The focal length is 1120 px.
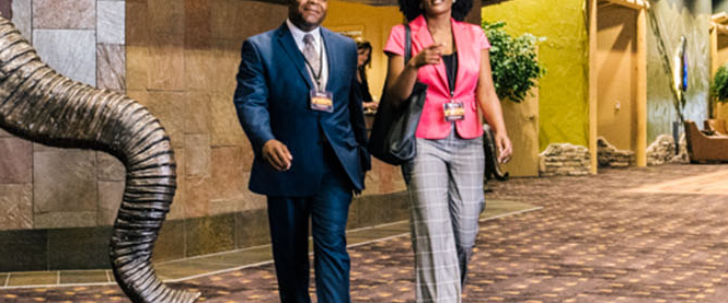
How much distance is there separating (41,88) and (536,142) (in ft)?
47.3

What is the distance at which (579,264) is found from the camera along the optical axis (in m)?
6.98

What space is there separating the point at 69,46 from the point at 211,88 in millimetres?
1147

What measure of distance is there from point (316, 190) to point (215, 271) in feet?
8.58

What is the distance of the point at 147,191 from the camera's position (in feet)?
6.88

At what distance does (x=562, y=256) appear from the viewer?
737 cm

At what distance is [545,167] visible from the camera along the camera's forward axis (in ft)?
55.5

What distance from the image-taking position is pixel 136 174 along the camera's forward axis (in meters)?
2.12

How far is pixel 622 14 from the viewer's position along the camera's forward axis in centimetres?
1957

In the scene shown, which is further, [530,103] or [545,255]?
[530,103]

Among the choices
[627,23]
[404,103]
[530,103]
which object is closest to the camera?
[404,103]

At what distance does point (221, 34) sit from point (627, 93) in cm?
1332

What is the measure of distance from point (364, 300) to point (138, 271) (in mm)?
3587

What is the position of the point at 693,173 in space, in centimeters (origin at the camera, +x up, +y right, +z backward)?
(-35, 522, -1761)

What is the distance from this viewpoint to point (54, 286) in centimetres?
614

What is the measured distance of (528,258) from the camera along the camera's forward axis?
7248mm

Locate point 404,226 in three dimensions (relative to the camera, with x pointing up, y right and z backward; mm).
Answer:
(-641, 343, -9450)

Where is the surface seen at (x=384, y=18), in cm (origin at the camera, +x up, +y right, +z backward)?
(152, 24, -1269)

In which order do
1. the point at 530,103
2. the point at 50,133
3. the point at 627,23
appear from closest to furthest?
the point at 50,133
the point at 530,103
the point at 627,23

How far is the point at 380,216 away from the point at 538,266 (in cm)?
302

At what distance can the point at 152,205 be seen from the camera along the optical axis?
6.83 ft

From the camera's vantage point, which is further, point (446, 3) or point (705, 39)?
point (705, 39)

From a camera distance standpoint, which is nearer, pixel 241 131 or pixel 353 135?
pixel 353 135
